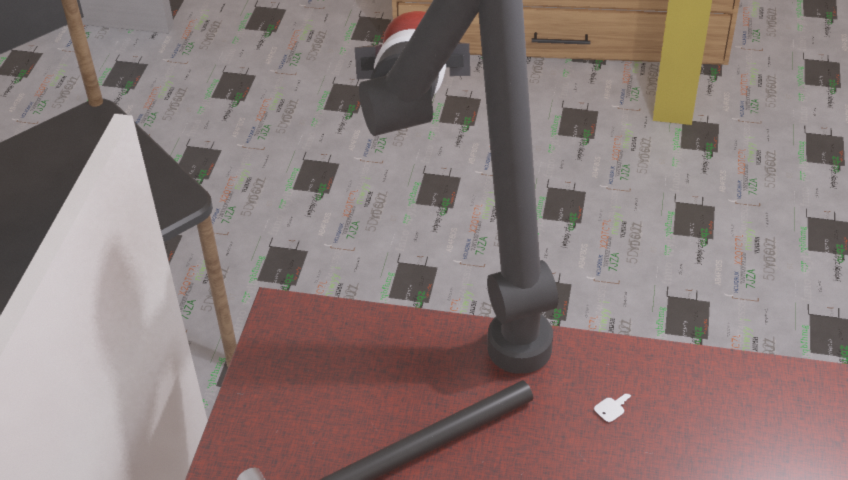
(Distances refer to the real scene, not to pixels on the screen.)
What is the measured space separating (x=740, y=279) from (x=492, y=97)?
1655 mm

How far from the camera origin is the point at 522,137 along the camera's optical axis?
1239mm

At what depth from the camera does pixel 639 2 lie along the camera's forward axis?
3.13 m

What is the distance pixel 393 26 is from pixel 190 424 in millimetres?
597

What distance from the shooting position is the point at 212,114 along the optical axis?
317.2 centimetres

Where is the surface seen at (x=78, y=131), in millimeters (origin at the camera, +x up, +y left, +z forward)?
(208, 662, 2429)

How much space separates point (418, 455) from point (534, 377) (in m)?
0.17

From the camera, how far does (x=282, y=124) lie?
3.14m

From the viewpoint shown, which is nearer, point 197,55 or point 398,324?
point 398,324

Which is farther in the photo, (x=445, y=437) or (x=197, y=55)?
(x=197, y=55)

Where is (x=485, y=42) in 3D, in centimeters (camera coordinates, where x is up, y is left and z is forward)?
(18.5, -5.8, 119.0)

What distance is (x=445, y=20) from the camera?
3.875 ft

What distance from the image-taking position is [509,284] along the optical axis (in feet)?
4.37

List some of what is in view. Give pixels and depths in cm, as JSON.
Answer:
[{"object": "key", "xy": [611, 408], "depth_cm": 136.5}]

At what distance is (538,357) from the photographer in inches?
54.67

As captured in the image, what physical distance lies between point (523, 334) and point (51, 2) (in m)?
1.32

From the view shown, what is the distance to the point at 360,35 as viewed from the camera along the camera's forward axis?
11.112 ft

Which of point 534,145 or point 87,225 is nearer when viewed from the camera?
point 87,225
